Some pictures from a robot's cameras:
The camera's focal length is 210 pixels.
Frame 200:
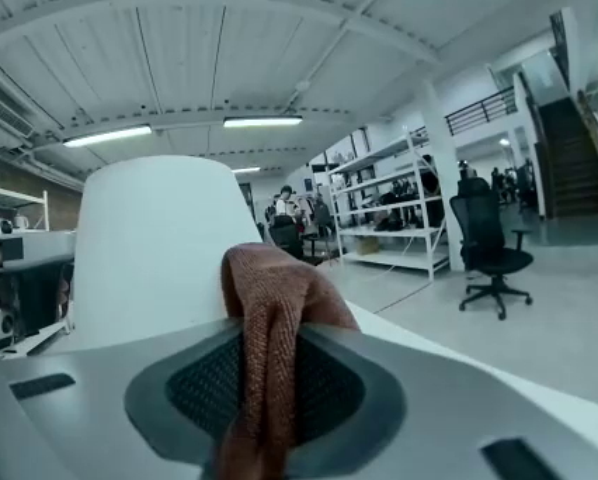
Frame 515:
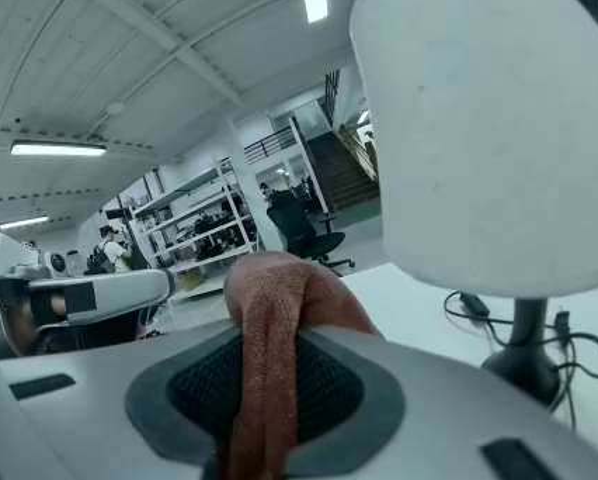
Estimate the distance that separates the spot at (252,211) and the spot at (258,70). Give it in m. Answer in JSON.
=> {"estimate_m": 2.11}
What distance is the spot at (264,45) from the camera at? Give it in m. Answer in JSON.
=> {"estimate_m": 1.93}
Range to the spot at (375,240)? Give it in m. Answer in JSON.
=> {"estimate_m": 2.98}
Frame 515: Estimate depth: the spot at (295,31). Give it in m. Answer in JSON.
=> {"estimate_m": 1.85}
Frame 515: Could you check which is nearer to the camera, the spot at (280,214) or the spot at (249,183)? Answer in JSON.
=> {"estimate": "spot at (280,214)"}
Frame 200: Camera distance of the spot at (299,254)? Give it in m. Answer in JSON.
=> {"estimate_m": 3.24}
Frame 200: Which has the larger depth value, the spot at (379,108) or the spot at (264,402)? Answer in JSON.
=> {"estimate": "spot at (379,108)"}
